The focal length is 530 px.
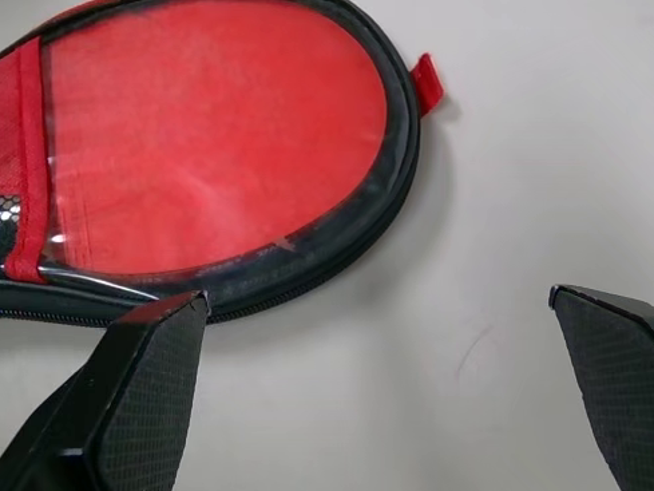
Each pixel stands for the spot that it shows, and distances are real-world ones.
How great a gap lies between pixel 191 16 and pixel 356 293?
148 millimetres

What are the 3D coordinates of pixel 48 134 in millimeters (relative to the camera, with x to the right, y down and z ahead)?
(-111, -44, 210)

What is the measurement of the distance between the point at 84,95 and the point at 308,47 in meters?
0.10

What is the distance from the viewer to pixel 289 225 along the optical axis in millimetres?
193

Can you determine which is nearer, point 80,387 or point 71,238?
point 80,387

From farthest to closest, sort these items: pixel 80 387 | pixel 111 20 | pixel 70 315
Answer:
pixel 111 20 → pixel 70 315 → pixel 80 387

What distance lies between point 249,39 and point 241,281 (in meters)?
0.12

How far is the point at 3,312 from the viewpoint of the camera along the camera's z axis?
181 millimetres

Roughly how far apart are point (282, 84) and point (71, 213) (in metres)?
0.10

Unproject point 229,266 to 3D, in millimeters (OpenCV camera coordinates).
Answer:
(-34, 7, 183)

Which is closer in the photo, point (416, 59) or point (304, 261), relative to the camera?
point (304, 261)

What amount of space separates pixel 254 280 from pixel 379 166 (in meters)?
0.07

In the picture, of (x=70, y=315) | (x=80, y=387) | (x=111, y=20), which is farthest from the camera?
(x=111, y=20)

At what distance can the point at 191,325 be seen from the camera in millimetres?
93

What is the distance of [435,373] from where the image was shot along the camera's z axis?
0.17 m

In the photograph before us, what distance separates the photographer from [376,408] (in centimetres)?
16.8

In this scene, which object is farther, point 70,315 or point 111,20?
point 111,20

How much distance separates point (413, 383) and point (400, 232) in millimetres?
59

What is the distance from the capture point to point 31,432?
60 millimetres

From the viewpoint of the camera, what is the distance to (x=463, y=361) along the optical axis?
0.18 m

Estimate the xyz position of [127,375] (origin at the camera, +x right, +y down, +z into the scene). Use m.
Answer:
(-0.025, 0.017, 0.066)

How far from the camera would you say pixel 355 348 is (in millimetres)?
179

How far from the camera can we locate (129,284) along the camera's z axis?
0.18 metres
